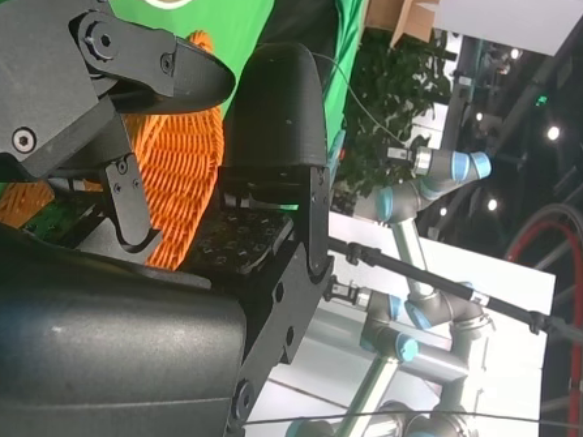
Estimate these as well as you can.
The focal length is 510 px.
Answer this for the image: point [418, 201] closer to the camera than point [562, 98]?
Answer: yes
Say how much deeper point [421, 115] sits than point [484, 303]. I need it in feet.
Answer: 12.3 ft
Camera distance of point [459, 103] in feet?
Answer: 20.1 ft
